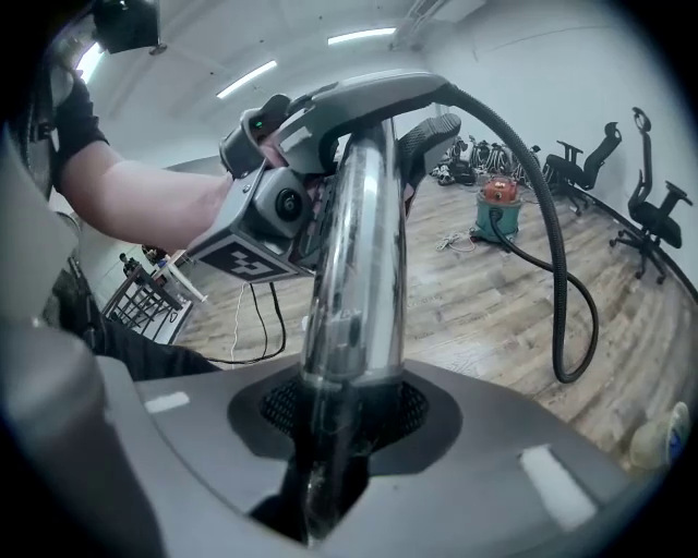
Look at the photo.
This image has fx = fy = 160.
1. Which of the two, the spot at pixel (216, 148) or the spot at pixel (436, 361), is further from the camera?
The spot at pixel (216, 148).
2. Quick one: depth of the spot at pixel (416, 216)? Roughly is fine.
1.6 meters.
3. Estimate the real-world distance between the spot at pixel (416, 216) and the spot at pixel (268, 326). Roughly is fine.
1.7 meters.
4. camera to the spot at pixel (268, 326) distance pls
Roughly is fine.
1.2 meters.
5. Does the camera see the spot at pixel (437, 192) at a greater distance than the spot at pixel (467, 256)?
Yes.
6. How far does the spot at pixel (216, 148) sit from the spot at pixel (436, 361)? Roughly is fine.
5.4 meters.
7. Tell me the distance between the camera and the spot at pixel (478, 155). Roughly is fine.
2.0 meters.
